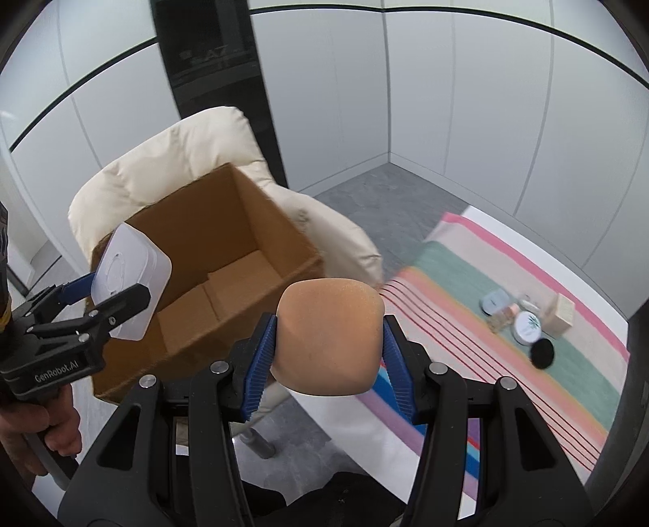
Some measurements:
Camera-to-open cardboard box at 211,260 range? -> 0.469 meters
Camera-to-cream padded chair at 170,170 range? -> 0.475 meters
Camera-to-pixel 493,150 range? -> 0.895 meters
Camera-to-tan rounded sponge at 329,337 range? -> 0.108 meters
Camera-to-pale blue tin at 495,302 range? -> 0.330 meters
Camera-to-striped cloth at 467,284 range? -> 0.374 meters
